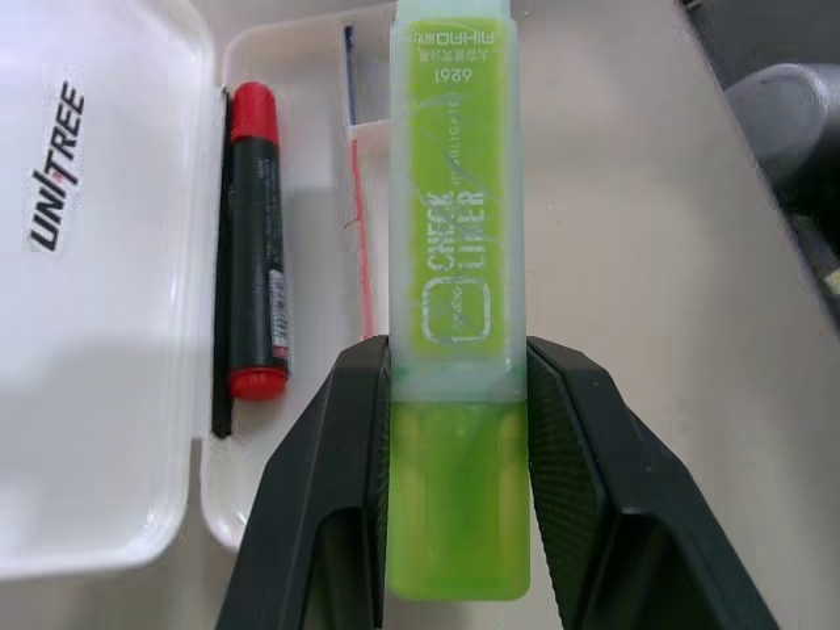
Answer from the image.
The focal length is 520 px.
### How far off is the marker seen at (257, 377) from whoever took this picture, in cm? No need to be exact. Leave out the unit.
15

